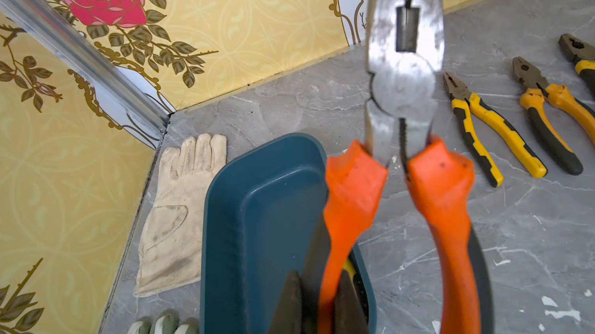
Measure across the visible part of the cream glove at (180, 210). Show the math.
Actual size ~ 24.0 cm
Edge pixels: (163, 290), (196, 139)
Apparent size = sqrt((196 - 163)**2 + (290 - 139)**2) = 155 px
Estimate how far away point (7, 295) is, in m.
0.33
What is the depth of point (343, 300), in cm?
7.7
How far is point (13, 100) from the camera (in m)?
0.39
